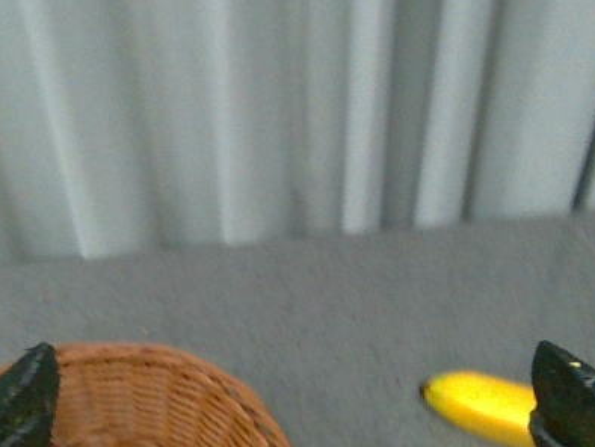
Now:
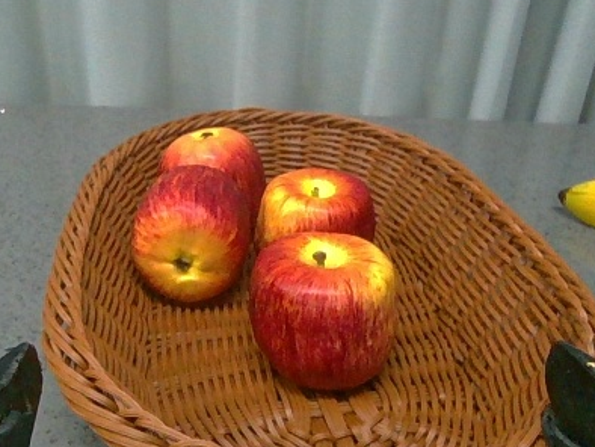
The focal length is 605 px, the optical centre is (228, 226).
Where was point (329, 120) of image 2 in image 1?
[147, 358]
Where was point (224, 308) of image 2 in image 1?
out of view
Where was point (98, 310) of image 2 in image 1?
out of view
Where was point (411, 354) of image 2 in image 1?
out of view
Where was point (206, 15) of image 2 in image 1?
[36, 158]
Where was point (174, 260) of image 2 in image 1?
out of view
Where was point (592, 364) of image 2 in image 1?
on the gripper
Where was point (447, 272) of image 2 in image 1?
out of view
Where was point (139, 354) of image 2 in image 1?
out of view
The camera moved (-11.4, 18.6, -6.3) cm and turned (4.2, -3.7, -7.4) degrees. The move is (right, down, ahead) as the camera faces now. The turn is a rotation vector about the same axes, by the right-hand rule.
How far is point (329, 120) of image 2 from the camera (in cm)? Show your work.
Match in image 1: (147, 358)
Lens distortion: small
With the camera's turn undone = (147, 358) rotated by (-4.2, 3.7, 7.4) degrees = (166, 395)
Shift in y = 395 − 120 = 275 px
Pixels from centre = 395 − 226 = 169 px
Depth = (focal length × move down − pixels from centre × move ahead) ÷ shift = (605 × 18.6 − 169 × (-6.3)) ÷ 275 = (11253 − (-1064.7)) ÷ 275 = 12317.7 ÷ 275 = 44.8 cm
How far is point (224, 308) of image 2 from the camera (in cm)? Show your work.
Match in image 1: out of view, so can't triangulate
Depth by eye ≈ 34.2 cm
